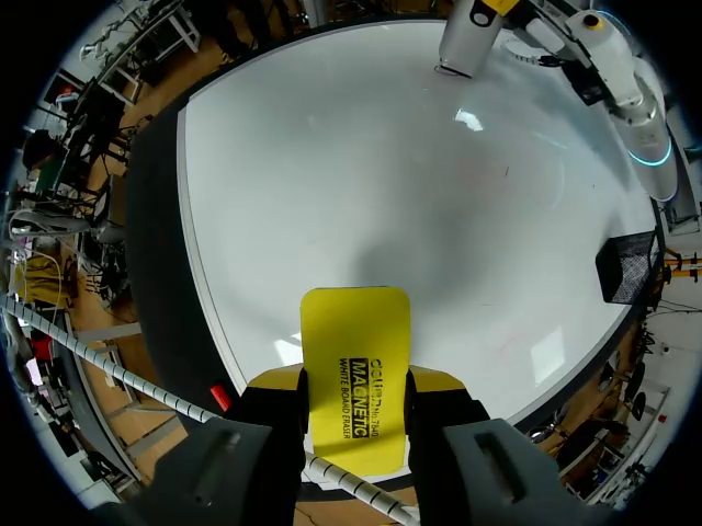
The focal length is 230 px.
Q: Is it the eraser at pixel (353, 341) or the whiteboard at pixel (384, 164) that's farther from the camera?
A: The whiteboard
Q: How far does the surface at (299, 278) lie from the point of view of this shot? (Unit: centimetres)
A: 19.4 cm
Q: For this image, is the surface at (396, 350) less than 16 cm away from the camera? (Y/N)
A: Y
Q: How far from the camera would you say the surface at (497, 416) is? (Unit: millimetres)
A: 178 mm
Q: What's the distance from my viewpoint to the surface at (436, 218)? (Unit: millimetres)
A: 190 mm
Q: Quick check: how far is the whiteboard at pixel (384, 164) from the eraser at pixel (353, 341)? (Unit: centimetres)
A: 16.1 cm
